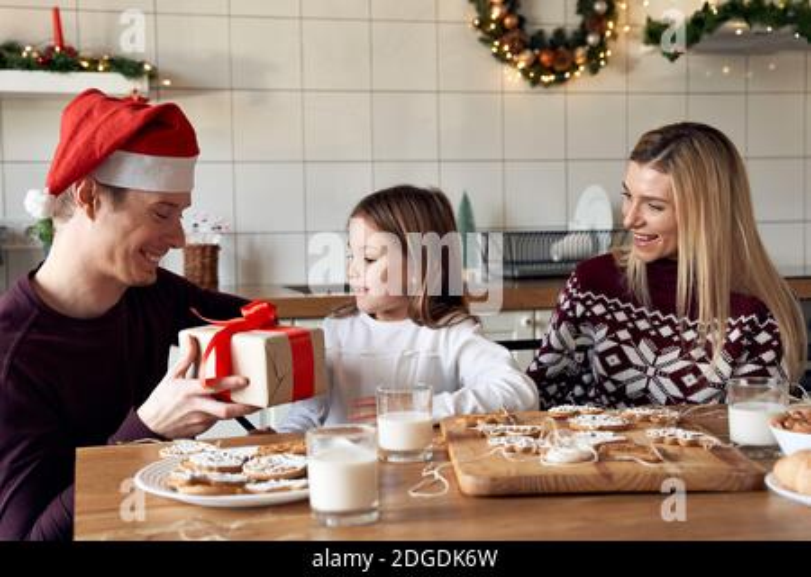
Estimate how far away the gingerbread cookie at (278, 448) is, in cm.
107.0
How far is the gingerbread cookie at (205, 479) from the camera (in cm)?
92.6
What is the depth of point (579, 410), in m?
1.226
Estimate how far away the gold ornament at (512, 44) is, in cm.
306.1
